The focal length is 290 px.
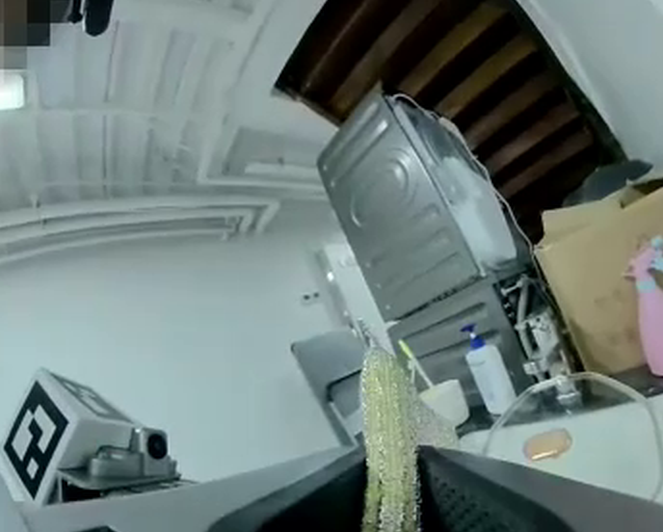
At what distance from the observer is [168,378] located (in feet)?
6.187

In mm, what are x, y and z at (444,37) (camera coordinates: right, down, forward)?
(587, -1396, 1448)

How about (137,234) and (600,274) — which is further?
(137,234)

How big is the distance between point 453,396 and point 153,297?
224.5cm

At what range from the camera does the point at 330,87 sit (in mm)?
1830

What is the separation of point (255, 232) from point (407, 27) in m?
2.082

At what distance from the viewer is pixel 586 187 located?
976 millimetres

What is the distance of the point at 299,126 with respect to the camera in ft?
6.583

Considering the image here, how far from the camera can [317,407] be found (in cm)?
219.1

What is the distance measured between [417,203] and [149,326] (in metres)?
2.012

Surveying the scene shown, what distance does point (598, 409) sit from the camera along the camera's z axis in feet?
0.997

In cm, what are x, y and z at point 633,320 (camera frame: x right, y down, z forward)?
(50.5, 8.3, 32.2)

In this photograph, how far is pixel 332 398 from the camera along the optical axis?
7.014 ft

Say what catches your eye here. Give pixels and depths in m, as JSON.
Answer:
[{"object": "lid", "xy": [584, 423], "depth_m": 0.310}]

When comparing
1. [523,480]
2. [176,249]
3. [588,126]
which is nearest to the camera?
[523,480]

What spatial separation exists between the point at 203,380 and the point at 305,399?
778mm

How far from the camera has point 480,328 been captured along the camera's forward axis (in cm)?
82.6

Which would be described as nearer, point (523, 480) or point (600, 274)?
point (523, 480)
